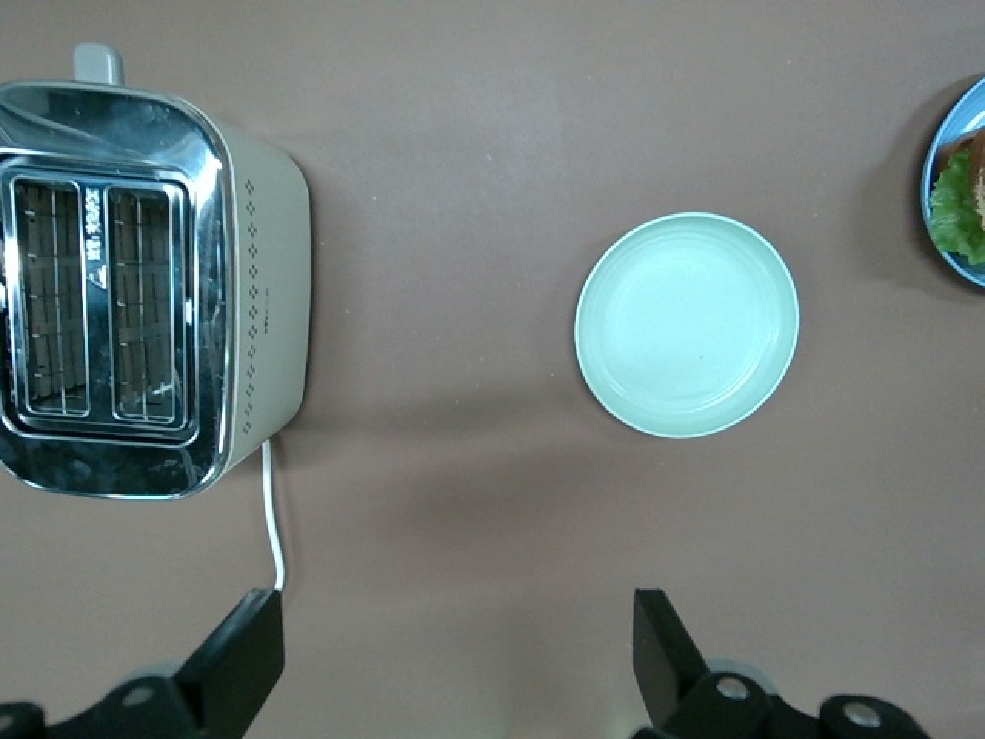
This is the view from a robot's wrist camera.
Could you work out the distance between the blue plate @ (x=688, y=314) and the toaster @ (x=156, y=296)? about 420 millimetres
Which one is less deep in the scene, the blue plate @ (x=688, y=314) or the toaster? the toaster
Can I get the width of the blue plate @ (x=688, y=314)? about 198 millimetres
